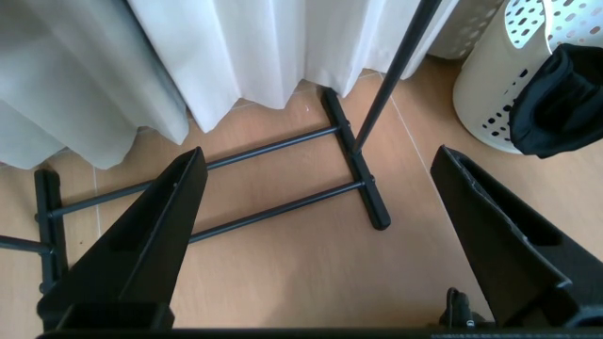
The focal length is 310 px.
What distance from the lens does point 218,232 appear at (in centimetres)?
73.4

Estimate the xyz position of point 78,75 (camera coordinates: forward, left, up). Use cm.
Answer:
(57.0, 40.8, 17.7)

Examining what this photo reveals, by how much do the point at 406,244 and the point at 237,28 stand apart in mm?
611

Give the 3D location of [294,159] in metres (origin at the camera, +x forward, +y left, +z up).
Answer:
(0.816, 0.008, 0.028)

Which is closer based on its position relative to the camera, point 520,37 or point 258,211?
point 520,37

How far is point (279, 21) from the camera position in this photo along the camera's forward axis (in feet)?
1.85

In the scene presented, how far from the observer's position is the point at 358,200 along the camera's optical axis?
78.3 cm

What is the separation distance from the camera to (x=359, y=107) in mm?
881

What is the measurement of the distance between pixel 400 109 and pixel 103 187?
2.715ft

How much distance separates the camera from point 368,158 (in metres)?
0.83

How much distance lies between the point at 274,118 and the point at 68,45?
47.6 centimetres

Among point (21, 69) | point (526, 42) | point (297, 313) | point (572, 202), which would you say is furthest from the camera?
point (572, 202)

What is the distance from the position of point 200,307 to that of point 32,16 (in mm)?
614

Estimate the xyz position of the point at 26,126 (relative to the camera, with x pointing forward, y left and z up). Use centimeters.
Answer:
(64.3, 57.0, 9.2)

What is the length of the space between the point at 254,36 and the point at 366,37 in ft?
0.83

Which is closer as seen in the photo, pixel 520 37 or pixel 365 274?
pixel 520 37

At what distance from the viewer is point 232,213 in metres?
0.76

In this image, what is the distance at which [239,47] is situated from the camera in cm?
63.6

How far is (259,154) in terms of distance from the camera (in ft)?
2.66

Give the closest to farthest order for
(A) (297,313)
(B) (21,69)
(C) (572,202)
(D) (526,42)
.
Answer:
1. (B) (21,69)
2. (D) (526,42)
3. (A) (297,313)
4. (C) (572,202)

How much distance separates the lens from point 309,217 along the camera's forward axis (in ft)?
2.51

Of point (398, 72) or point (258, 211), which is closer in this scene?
point (398, 72)

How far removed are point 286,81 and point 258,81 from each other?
0.230 feet
